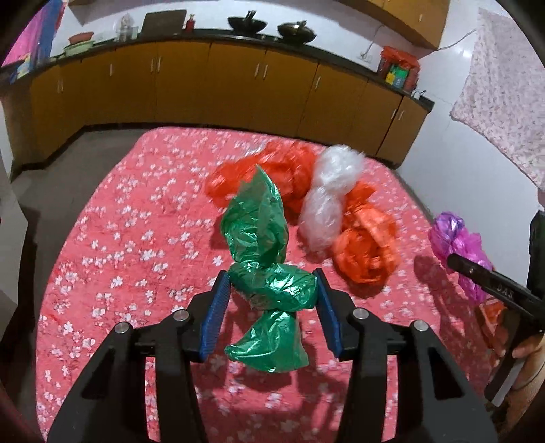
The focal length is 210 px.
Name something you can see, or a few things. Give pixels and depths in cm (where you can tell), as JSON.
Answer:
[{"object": "bed", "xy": [136, 218], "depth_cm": 18.2}, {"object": "clear white bag", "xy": [326, 204]}, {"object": "crumpled green bag", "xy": [268, 283], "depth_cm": 9.8}]

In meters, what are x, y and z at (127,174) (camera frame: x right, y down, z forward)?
(-0.191, -0.061, 0.225)

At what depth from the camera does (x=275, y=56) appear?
1.087 m

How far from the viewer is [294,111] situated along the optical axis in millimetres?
1406

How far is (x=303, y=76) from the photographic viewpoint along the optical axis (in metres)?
1.207

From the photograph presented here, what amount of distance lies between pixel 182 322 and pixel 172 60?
1.584m

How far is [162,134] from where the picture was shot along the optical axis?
32.1 cm

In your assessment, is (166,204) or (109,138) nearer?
(166,204)

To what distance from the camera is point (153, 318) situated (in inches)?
4.87

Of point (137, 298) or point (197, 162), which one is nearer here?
point (137, 298)

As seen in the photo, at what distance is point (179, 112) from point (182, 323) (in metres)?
1.616

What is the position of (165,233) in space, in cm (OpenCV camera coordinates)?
(-10.1, 1.2, 18.0)

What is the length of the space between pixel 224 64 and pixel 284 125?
0.654m

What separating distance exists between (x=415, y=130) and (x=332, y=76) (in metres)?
0.986

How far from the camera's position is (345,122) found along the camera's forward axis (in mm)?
1484

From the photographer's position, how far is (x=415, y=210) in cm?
33.9

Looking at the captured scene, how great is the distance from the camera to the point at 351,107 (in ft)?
4.563

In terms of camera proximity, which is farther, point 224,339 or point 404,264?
point 404,264
